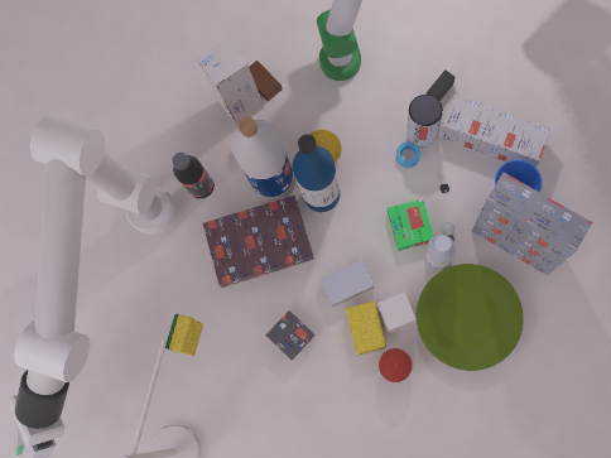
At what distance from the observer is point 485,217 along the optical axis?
1.339 m

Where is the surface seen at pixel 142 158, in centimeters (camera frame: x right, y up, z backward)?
(-33.9, 14.8, -157.9)

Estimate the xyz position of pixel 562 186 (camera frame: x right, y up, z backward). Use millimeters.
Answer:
(521, 87, -1472)

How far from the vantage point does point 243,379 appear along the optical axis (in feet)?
4.748

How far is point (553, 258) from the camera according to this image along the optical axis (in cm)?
131.3

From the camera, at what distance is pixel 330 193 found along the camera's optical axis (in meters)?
1.412

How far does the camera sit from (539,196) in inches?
48.97

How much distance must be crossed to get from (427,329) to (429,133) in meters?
0.384

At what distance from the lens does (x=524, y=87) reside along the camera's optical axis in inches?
60.25

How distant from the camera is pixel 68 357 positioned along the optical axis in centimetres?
111.4

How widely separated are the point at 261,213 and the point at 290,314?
21.0 centimetres

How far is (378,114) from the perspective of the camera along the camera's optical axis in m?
1.549

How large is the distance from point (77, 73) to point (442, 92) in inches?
30.88

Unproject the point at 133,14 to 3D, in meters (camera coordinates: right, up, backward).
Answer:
(-0.377, 0.473, -1.663)

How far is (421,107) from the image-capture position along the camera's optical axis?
141.3 cm

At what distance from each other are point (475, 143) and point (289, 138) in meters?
0.383
